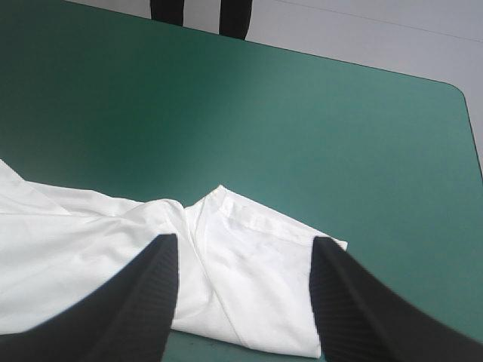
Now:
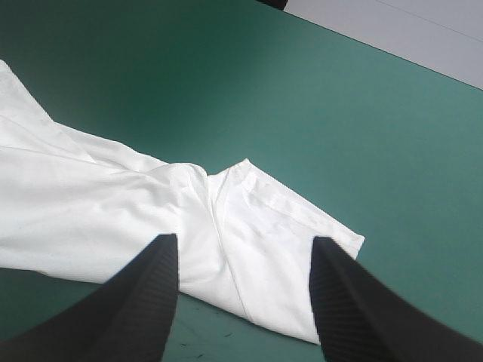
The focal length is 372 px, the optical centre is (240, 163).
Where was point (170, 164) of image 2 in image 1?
[145, 203]
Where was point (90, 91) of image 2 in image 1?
[58, 145]
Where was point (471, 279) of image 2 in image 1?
[459, 266]
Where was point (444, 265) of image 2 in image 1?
[430, 257]
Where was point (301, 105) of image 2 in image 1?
[267, 125]
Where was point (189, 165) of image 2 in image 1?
[164, 201]
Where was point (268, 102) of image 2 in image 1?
[235, 127]
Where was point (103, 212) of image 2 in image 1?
[83, 262]
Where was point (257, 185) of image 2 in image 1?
[235, 209]
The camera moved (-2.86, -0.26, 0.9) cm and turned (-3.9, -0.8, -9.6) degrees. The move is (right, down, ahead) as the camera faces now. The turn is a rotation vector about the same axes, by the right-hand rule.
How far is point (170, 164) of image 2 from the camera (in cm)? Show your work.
In image 1: (145, 203)
Lens distortion: small
With the camera's turn undone = (145, 203) rotated by (3.9, 0.8, 9.6) degrees = (148, 162)
Disparity in x = 148 - 170 = -22 px
Pixels from centre = 148 - 240 = -92 px
Depth = (focal length * move right - pixels from centre * move ahead) / disparity = (372 * (-2.86) - (-92) * 0.9) / (-22) = (-1063.92 - (-82.8)) / (-22) = -981.12 / (-22) = 44.6 cm
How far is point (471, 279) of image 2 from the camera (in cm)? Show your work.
In image 1: (459, 266)
Lens distortion: small
With the camera's turn undone = (459, 266) rotated by (3.9, 0.8, 9.6) degrees = (444, 275)
Disparity in x = 444 - 471 = -27 px
Pixels from centre = 444 - 240 = 204 px
Depth = (focal length * move right - pixels from centre * move ahead) / disparity = (372 * (-2.86) - 204 * 0.9) / (-27) = (-1063.92 - 183.6) / (-27) = -1247.52 / (-27) = 46.2 cm
